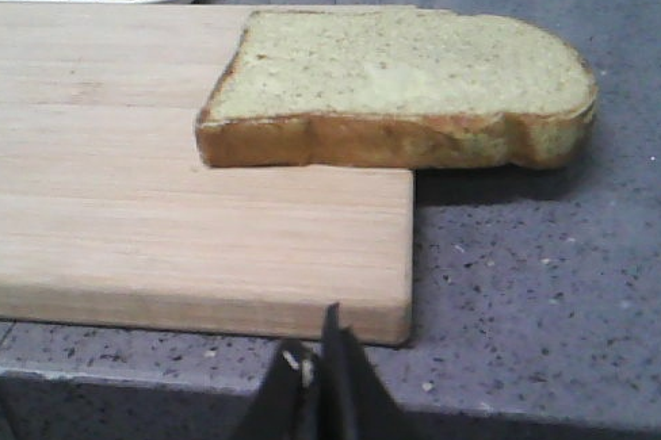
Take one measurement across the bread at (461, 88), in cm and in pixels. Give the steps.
Physical size ≈ 14.0 cm
Edge pixels: (216, 85), (597, 90)
Size in the image = √((597 − 216)² + (90 − 85)²) = 381 px
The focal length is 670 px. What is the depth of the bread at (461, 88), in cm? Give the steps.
Distance from the camera = focal length × physical size / size in the image = 670 × 14.0 / 381 = 24.6 cm
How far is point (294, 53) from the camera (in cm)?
27.8
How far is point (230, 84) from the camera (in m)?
0.253
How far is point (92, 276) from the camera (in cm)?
19.3
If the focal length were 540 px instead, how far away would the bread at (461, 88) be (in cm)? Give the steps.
Distance from the camera = focal length × physical size / size in the image = 540 × 14.0 / 381 = 19.8 cm
